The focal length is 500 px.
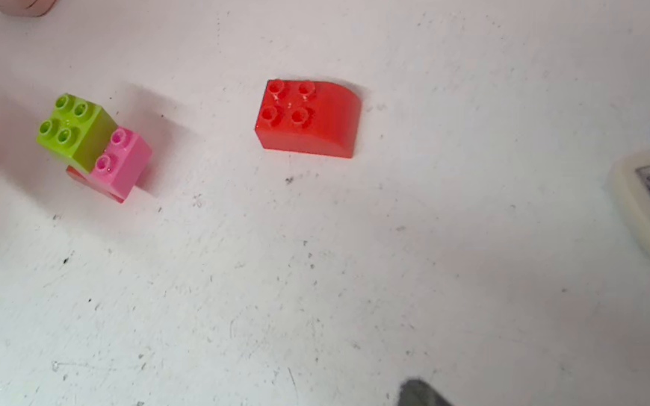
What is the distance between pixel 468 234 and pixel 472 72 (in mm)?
82

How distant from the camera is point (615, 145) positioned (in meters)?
0.265

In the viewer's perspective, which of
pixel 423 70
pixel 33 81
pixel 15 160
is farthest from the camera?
pixel 33 81

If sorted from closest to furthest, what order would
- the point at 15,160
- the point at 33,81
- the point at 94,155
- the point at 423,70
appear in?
the point at 94,155 < the point at 423,70 < the point at 15,160 < the point at 33,81

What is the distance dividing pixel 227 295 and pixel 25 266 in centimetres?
13.7

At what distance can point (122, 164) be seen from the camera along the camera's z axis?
0.255 m

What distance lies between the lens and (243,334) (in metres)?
0.253

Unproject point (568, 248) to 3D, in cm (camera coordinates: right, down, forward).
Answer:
(9.2, 1.4, 25.1)

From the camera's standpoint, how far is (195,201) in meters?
0.286

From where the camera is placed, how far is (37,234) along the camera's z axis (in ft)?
0.963

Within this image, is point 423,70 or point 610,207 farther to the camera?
point 423,70

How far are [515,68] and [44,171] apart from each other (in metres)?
0.284

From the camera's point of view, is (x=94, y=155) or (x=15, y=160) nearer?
(x=94, y=155)

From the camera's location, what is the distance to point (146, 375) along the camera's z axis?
25.2 cm

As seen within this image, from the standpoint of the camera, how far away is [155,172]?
29.7 cm

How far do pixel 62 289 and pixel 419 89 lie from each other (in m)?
0.227

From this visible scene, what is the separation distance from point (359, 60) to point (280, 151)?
0.069 metres

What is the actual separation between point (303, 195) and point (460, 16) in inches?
5.05

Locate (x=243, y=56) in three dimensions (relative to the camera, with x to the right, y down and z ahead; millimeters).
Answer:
(-51, -88, 321)

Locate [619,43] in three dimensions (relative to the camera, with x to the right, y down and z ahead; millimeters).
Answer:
(130, -72, 284)

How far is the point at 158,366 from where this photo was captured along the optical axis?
253 mm

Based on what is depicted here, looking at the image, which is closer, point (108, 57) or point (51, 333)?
point (51, 333)

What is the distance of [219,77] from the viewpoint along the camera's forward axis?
318 mm
